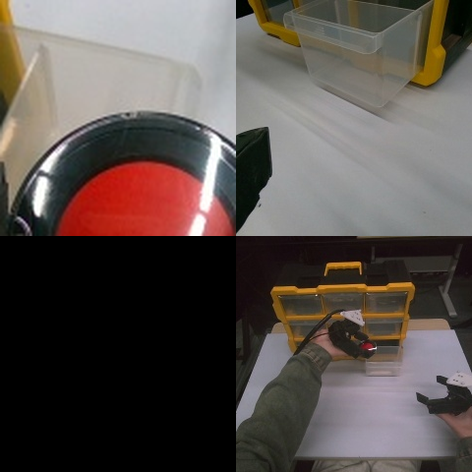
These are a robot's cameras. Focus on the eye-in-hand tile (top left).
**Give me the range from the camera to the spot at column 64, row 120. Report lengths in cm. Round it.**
Approximately 28 centimetres.

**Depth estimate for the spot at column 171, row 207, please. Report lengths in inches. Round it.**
Somewhere near 3 inches.

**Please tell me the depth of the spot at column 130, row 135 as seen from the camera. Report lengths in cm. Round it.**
Around 9 centimetres.

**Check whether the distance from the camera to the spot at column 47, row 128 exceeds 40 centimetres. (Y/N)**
N

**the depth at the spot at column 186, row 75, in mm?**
It's about 217 millimetres away.

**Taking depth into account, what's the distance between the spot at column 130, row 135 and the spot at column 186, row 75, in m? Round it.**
They're about 0.13 metres apart.

